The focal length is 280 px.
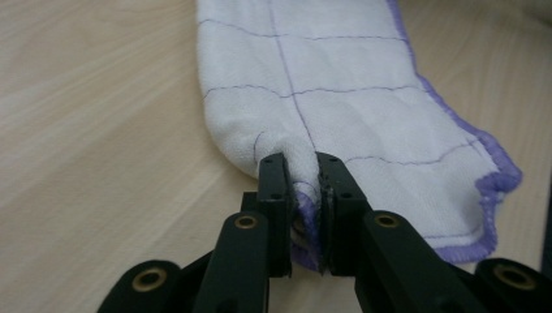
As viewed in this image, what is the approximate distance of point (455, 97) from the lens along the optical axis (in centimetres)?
17.9

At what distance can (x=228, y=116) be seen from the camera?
118 millimetres

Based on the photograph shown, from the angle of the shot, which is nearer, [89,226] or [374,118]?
[89,226]

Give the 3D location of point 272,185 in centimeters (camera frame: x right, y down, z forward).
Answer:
(-0.1, 0.8, 7.8)

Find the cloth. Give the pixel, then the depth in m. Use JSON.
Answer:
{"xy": [339, 98], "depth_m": 0.155}

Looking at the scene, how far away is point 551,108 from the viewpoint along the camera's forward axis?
7.44 inches

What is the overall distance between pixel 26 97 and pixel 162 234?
3.65 inches

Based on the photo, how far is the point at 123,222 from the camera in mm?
107

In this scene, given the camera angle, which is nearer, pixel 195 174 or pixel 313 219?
pixel 313 219

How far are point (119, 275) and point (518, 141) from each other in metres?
0.218

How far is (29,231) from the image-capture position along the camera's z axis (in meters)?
0.100

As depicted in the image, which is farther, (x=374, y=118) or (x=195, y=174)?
(x=374, y=118)

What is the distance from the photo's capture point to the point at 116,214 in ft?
0.355

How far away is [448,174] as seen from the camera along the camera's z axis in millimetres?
123

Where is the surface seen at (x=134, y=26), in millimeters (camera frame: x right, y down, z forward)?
(-83, -76, 164)

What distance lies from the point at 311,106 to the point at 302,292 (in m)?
0.086

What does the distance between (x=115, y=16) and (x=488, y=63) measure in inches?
10.04

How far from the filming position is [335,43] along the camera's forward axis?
18.2cm
